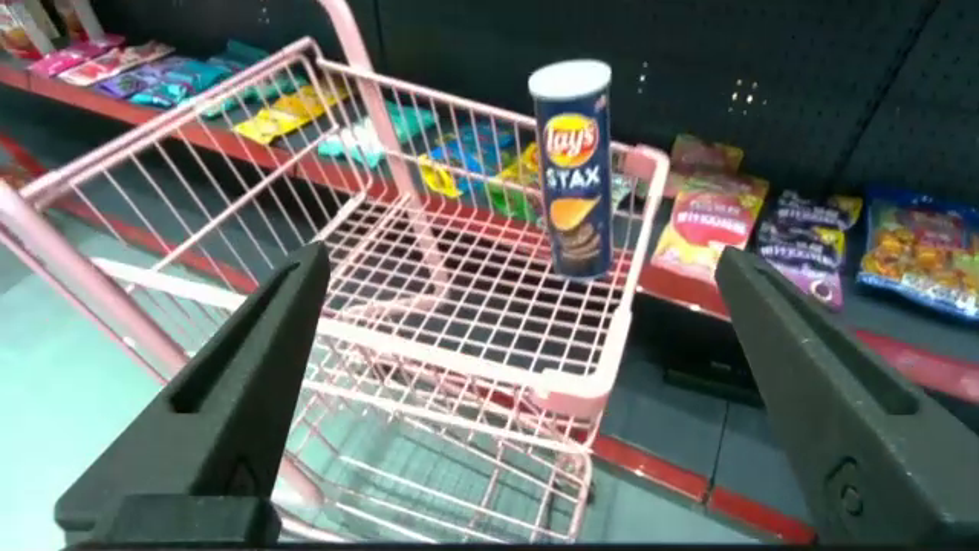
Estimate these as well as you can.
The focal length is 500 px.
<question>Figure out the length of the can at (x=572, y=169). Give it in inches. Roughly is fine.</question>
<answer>8 inches</answer>
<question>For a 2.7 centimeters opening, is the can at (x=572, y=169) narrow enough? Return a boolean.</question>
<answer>False</answer>
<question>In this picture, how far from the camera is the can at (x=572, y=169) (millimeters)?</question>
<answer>447 millimeters</answer>
